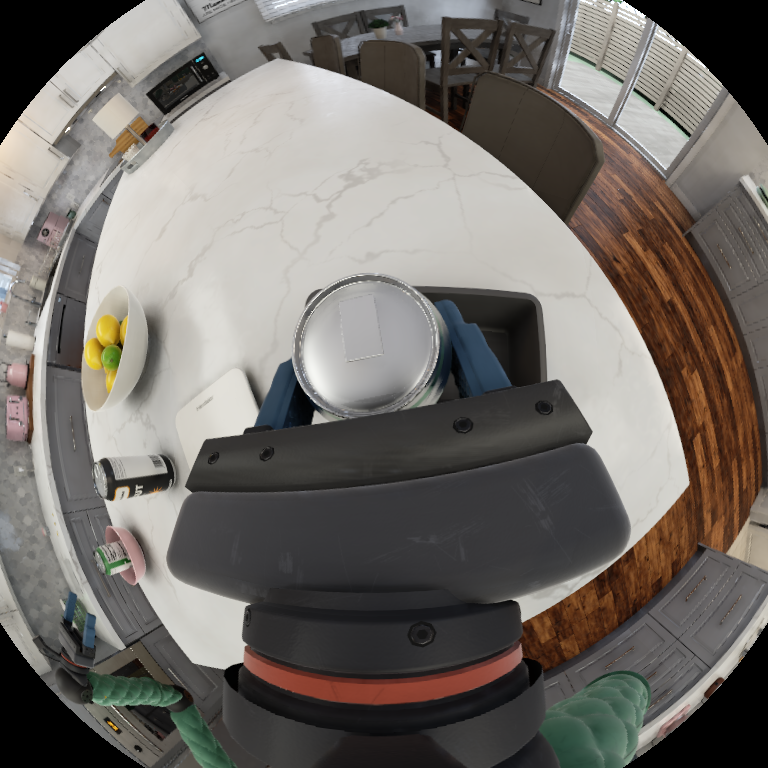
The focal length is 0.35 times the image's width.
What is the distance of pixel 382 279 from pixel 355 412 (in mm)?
50

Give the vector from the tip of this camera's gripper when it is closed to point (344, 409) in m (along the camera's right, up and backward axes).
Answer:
(-0.010, -0.039, 0.055)

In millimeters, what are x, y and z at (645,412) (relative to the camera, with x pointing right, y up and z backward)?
(375, -41, -261)

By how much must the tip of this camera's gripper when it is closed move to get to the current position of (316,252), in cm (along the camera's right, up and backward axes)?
(-9.7, 16.5, -21.4)

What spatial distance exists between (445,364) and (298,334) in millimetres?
57

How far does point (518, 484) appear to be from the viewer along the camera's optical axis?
0.045m

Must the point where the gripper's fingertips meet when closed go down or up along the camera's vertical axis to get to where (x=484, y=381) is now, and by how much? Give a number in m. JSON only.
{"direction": "down", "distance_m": 0.030}

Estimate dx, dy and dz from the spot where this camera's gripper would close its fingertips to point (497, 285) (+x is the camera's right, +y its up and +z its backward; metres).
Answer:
(0.151, 0.097, -0.168)

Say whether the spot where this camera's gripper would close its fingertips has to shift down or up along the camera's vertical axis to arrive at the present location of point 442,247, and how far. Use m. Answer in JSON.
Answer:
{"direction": "up", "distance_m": 0.156}

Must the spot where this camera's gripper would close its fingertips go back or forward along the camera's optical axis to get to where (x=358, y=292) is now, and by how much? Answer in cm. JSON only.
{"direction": "back", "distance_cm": 5.0}

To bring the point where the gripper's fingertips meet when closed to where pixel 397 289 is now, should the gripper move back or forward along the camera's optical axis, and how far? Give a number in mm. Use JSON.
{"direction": "back", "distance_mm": 52}

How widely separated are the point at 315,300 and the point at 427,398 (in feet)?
0.185

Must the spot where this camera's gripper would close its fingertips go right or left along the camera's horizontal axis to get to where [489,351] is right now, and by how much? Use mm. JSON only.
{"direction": "right", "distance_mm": 44}

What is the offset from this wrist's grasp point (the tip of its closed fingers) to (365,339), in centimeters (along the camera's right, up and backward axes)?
(-0.3, -1.5, 5.4)

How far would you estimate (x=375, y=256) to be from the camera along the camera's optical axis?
0.348 metres

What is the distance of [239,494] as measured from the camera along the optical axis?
58mm

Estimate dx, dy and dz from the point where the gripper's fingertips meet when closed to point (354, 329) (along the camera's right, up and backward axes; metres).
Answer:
(-0.007, -0.011, 0.053)

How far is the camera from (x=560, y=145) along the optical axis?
1.154ft

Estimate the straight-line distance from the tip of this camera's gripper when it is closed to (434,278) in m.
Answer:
0.221

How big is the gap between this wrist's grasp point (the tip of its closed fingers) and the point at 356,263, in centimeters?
24.5
